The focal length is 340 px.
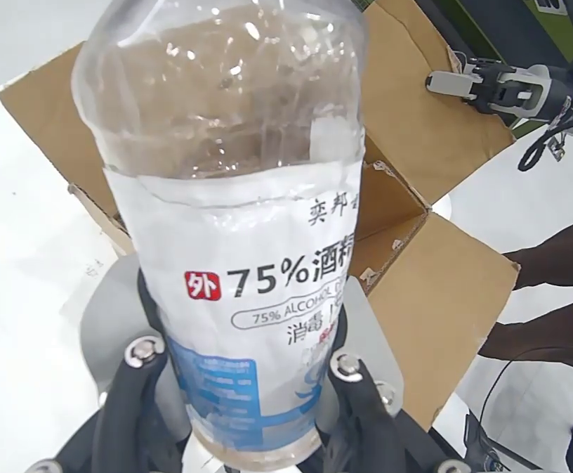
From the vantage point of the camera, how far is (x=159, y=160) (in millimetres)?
65

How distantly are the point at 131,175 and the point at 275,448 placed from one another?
9.8cm

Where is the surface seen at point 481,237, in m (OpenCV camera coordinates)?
(0.895, 0.009, 1.624)

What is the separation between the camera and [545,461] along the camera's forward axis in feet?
4.70

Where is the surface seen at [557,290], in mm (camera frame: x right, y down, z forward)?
(1356, 267, 1722)

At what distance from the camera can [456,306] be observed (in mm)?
367

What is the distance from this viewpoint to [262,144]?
0.214ft

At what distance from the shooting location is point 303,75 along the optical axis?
65 millimetres

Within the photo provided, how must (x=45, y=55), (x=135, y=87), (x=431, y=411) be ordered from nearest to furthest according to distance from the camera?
(x=135, y=87), (x=431, y=411), (x=45, y=55)

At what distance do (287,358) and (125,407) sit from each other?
1.66 inches

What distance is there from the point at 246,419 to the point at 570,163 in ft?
8.54

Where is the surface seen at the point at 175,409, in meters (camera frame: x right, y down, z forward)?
(-0.032, 0.049, 0.088)

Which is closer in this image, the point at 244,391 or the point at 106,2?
the point at 244,391

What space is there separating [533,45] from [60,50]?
1.52 metres

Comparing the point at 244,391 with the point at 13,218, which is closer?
the point at 244,391

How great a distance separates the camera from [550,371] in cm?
158.9

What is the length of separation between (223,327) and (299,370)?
2.8cm

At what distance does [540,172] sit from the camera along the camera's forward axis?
1929mm

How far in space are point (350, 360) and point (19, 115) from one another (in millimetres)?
283

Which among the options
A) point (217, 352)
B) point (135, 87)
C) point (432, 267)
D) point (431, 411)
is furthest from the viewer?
point (432, 267)

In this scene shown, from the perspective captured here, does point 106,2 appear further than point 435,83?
Yes

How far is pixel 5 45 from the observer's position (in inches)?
41.47

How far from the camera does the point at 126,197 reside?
0.07 meters
